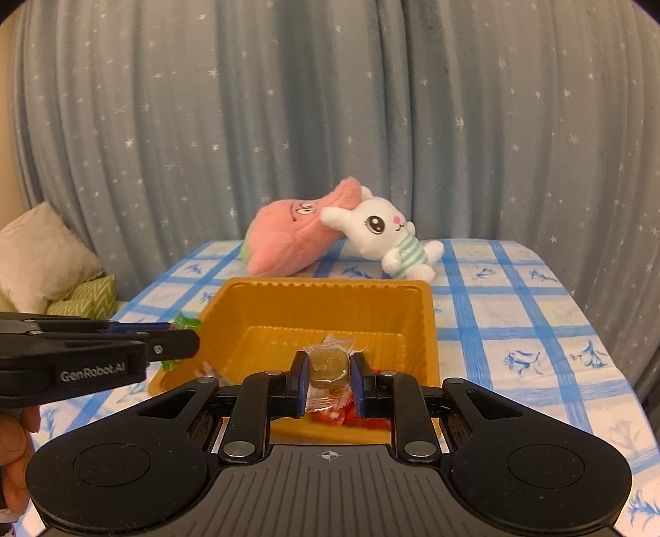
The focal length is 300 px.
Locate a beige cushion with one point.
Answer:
[41,252]

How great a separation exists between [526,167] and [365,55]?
1.422ft

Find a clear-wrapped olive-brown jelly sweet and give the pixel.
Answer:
[327,364]

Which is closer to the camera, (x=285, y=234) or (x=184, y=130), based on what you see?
(x=285, y=234)

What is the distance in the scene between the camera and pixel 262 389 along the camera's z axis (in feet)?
0.274

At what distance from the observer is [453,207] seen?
0.614m

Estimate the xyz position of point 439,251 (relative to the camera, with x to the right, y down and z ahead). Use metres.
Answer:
(0.178, -0.055, 0.474)

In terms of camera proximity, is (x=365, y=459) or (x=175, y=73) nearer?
(x=365, y=459)

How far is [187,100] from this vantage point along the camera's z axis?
2.019ft

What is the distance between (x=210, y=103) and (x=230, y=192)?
0.237 metres

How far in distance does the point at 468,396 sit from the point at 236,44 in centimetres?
78.9

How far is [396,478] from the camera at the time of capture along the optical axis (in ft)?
0.158

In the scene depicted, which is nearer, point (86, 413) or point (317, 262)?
point (86, 413)

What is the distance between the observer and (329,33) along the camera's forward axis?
464mm

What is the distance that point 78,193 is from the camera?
79.8 cm

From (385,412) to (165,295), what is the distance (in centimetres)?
55.4

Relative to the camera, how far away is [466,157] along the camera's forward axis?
1.776ft

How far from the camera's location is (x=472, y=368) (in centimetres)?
31.9

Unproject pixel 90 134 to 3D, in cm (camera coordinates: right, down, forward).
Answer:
(-81.6, -51.8, 71.9)
